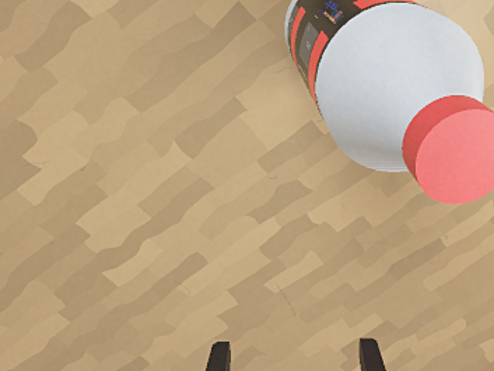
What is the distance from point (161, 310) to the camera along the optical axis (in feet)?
1.336

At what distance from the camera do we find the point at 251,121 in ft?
1.127

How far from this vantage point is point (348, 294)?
41.1 centimetres

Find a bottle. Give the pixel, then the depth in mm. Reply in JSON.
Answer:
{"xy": [398, 86], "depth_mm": 172}

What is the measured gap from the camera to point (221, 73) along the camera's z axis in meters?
0.329

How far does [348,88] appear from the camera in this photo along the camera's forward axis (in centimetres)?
18.9

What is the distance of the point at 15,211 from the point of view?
0.364m

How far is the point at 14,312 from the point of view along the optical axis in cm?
40.1

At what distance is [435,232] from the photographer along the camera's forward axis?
39.0 centimetres
